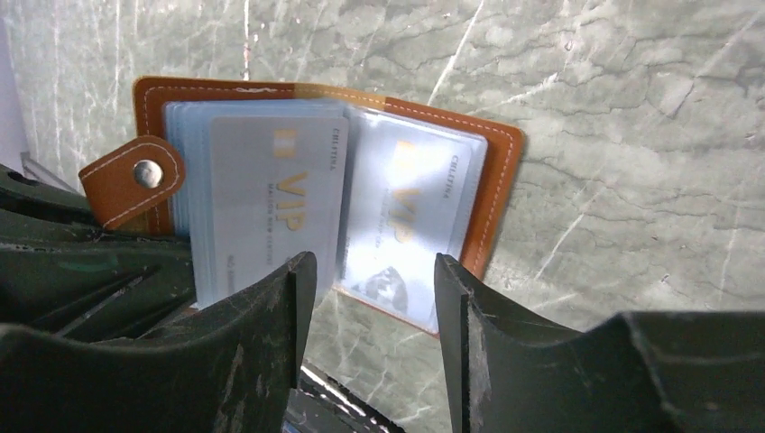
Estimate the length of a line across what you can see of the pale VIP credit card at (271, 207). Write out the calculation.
Real span ~ 5.3 cm
Edge pixels: (212, 207), (339, 207)
Span in pixels = 339 - 212 = 127 px
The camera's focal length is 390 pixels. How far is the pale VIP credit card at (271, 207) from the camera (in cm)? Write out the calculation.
Distance = focal length * real span / span in pixels = 390 * 5.3 / 127 = 16.3 cm
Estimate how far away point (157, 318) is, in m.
0.157
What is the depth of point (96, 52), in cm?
34.9
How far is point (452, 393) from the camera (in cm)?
10.9
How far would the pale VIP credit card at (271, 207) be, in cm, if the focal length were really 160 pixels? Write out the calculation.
Distance = focal length * real span / span in pixels = 160 * 5.3 / 127 = 6.7 cm
